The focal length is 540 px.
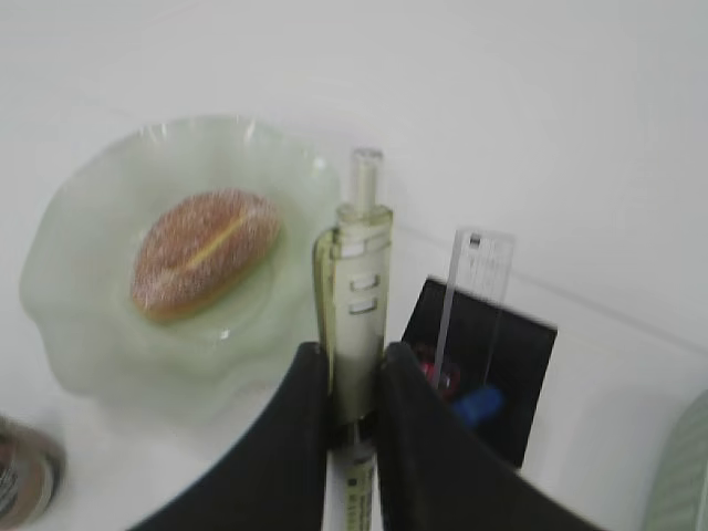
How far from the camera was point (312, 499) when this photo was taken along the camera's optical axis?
0.235 ft

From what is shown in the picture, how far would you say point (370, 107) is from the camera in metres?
0.489

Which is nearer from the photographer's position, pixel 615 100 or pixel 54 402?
pixel 54 402

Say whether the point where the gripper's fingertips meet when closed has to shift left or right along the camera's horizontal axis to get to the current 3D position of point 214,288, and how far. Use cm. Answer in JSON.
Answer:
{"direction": "left", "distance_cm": 9.5}

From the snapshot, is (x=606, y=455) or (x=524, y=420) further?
(x=606, y=455)

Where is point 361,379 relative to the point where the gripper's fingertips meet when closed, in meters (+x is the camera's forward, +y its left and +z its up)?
(-0.011, -0.002, -0.002)

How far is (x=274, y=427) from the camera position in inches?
3.28

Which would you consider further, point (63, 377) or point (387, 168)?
point (387, 168)

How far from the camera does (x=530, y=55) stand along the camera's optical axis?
0.514 m

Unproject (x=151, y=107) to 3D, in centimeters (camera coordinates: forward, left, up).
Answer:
(49.1, 18.4, 12.3)

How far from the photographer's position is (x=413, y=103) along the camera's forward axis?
0.491 m

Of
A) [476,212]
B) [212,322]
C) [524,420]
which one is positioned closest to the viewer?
[524,420]

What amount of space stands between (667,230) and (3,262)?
516 millimetres

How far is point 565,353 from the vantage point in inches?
15.13

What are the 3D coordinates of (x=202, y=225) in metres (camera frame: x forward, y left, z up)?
(0.361, 0.102, 0.013)

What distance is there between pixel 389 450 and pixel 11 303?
1.334 ft

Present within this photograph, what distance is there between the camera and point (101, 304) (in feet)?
1.266

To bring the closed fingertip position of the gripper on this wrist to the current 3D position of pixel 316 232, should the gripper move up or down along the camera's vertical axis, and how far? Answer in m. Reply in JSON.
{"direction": "up", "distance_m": 0.034}

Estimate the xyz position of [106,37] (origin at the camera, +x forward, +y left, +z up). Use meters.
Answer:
(0.532, 0.242, 0.201)

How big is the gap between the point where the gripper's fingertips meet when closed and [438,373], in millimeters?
182

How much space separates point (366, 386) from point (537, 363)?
0.654 ft

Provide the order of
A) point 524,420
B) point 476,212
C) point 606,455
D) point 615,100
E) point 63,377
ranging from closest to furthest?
point 524,420
point 63,377
point 606,455
point 476,212
point 615,100

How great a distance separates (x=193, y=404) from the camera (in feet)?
1.186

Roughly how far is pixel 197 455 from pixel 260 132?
233 mm

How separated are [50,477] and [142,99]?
32.0 cm

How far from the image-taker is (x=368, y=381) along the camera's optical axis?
0.363 ft

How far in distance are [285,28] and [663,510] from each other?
1.605 ft
